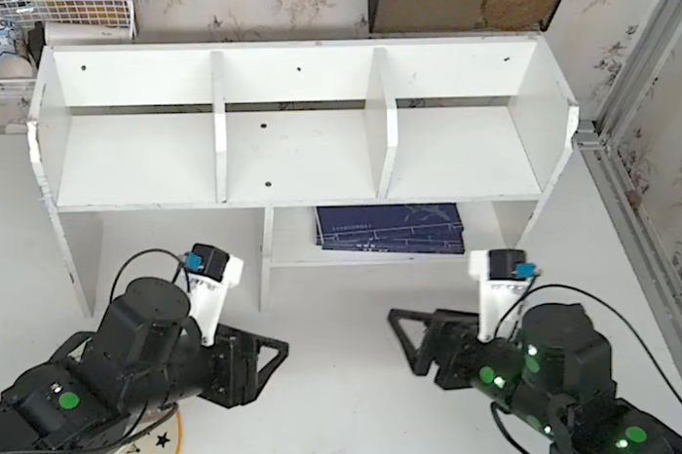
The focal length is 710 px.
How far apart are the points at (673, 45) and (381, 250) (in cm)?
61.7
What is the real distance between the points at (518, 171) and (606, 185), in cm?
43.7
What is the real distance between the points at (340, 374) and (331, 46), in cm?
42.9
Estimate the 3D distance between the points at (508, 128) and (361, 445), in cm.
43.7
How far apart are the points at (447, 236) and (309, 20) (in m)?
0.42
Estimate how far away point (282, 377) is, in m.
0.94
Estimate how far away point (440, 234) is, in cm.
91.7
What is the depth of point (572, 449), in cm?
58.8
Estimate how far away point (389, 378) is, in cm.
93.5
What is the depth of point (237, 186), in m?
0.83
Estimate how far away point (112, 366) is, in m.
0.57
